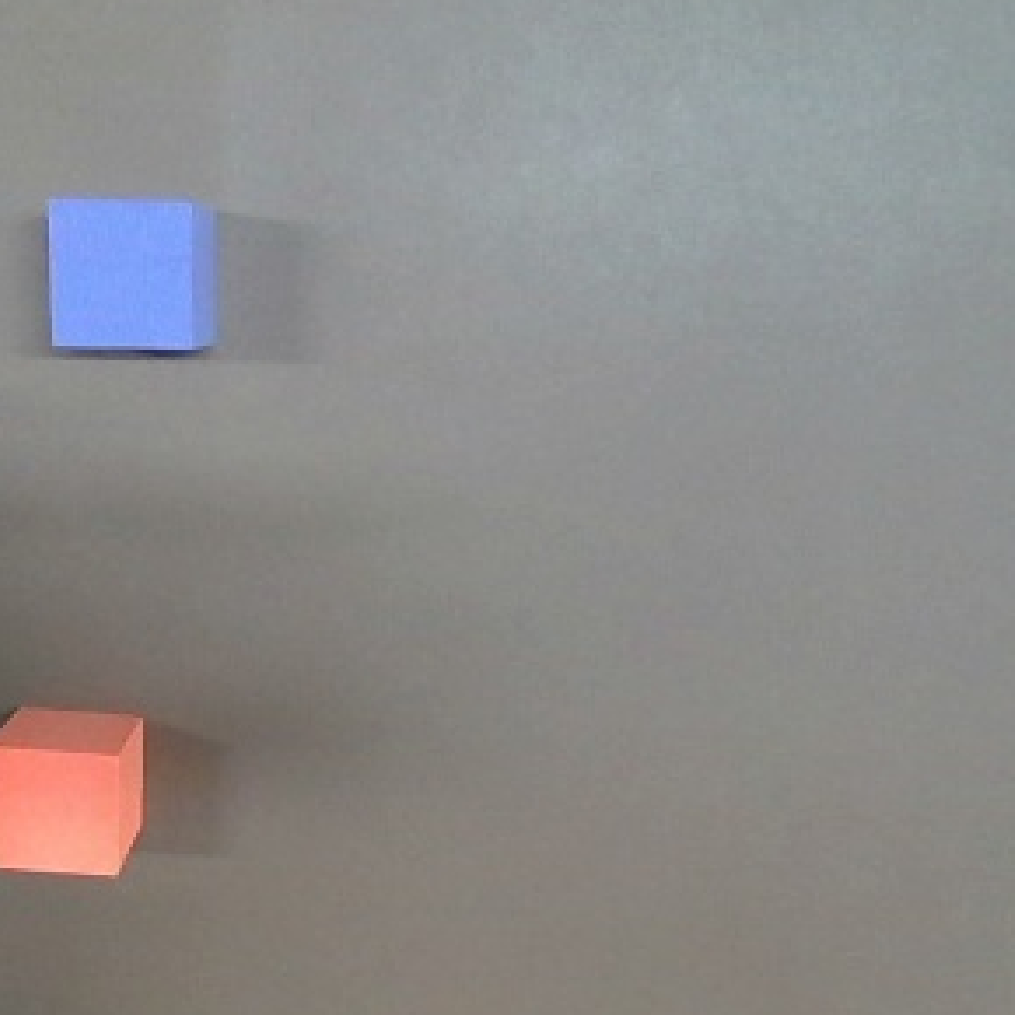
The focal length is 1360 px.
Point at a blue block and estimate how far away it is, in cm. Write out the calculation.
Pixel: (134, 257)
Endpoints: (133, 201), (133, 348)
Size in the image = 348 - 201 = 147 px
True size ≈ 5.9 cm
Distance = focal length * true size / size in the image = 1360 * 5.9 / 147 = 54.6 cm
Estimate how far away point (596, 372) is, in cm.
61.5
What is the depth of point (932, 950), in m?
0.681
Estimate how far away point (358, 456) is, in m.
0.631
